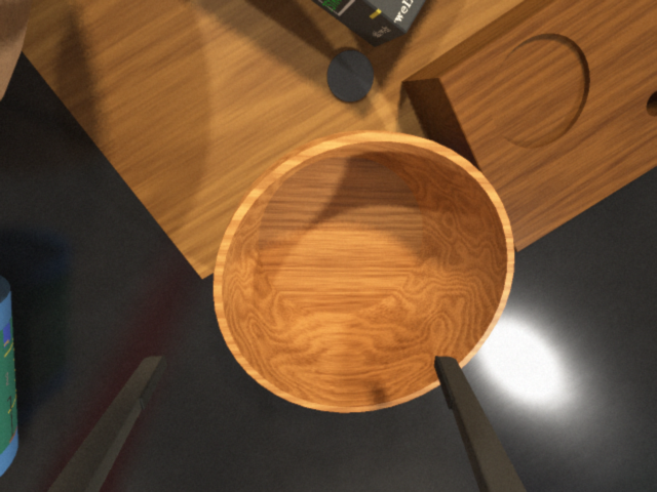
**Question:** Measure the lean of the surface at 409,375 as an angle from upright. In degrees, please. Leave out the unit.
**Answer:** 3

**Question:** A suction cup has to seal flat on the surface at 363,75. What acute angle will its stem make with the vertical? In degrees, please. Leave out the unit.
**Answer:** 0

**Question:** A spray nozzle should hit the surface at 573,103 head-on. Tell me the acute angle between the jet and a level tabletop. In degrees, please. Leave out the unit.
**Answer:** 90

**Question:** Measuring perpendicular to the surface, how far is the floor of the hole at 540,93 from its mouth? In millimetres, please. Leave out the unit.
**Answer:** 3

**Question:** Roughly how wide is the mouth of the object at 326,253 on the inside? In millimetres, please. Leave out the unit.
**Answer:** 132

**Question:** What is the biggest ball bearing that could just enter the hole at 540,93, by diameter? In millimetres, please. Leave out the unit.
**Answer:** 50

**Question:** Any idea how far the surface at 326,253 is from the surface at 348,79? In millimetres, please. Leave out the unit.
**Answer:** 100

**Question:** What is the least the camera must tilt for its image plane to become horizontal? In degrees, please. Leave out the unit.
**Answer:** 22

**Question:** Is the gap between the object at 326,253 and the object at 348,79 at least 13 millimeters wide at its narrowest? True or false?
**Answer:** true

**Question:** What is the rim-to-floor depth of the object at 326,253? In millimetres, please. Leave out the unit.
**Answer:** 67

